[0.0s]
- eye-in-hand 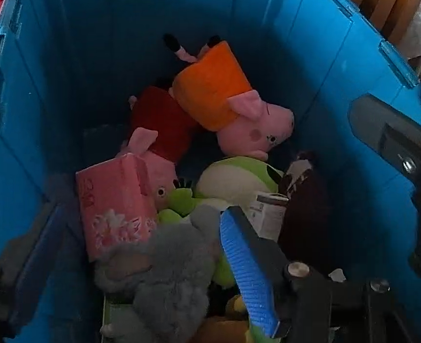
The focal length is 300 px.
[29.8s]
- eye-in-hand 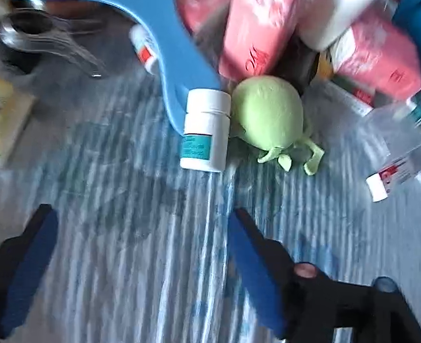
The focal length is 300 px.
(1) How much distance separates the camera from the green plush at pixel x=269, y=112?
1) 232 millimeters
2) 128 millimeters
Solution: 1)
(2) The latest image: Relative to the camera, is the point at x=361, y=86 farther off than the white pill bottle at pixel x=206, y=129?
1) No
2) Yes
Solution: 2)
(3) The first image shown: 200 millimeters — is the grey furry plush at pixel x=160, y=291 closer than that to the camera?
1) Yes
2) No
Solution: 2)
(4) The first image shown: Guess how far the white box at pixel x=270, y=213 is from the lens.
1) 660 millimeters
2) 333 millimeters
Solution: 2)
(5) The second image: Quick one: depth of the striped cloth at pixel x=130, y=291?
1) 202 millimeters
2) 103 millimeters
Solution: 1)
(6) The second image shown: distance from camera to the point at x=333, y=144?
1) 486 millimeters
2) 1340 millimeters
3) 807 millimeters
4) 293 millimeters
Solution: 4)
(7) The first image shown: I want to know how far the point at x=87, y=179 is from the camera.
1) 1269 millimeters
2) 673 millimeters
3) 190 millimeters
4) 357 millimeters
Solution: 4)
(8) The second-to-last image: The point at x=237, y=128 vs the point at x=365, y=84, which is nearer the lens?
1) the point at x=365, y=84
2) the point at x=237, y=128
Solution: 1)
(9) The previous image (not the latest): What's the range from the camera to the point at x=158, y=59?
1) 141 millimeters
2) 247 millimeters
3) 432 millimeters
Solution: 3)
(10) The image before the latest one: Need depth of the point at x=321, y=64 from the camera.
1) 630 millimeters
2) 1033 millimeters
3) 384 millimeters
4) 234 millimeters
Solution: 3)
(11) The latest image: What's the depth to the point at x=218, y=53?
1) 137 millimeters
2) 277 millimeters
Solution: 2)
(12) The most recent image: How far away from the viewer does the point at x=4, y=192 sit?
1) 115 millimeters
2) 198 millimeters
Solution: 2)
